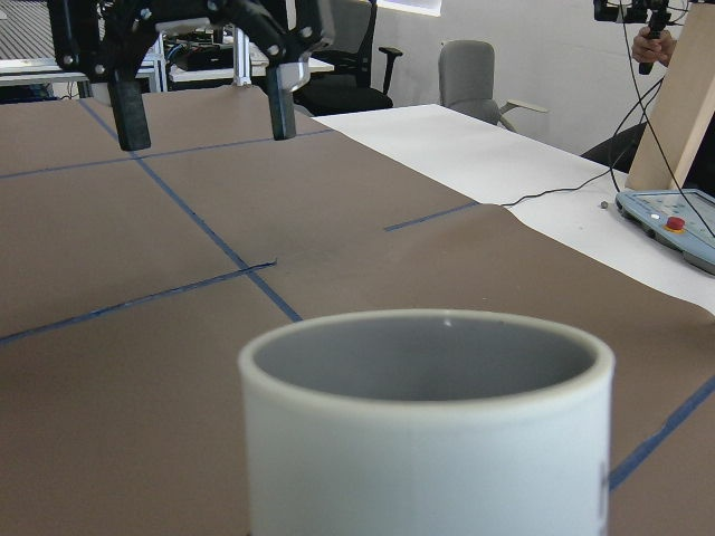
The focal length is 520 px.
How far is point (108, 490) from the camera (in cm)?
34.7
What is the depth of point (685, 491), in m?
0.385
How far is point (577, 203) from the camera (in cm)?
110.4
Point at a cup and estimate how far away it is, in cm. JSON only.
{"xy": [416, 421], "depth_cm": 9.1}
